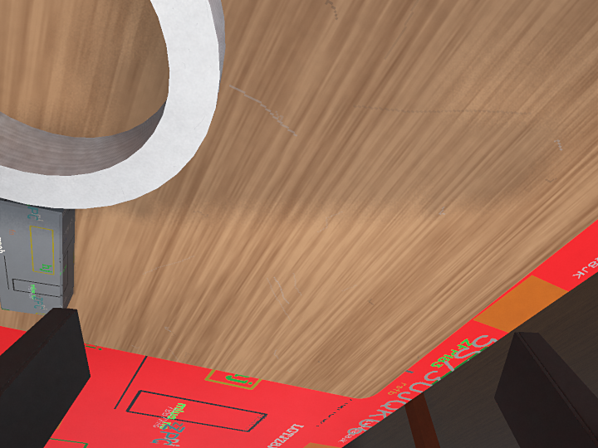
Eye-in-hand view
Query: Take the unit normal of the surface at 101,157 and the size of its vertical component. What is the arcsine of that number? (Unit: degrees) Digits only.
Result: 0
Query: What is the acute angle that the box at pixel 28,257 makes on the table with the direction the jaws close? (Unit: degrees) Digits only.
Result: 72
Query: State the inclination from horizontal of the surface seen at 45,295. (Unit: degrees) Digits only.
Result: 0
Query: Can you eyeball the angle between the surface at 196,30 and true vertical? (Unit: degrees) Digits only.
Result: 90
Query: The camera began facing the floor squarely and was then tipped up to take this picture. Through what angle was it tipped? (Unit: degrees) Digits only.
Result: 41
